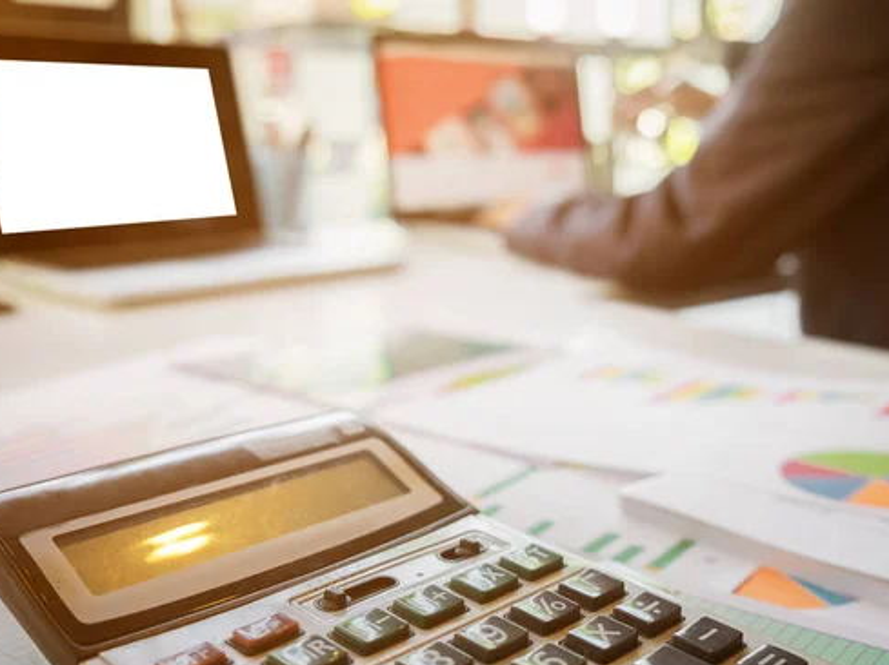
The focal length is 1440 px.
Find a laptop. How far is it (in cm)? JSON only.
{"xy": [479, 124], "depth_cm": 203.1}
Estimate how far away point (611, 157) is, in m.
2.372
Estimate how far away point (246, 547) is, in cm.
78.9
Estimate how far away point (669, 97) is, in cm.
210.9
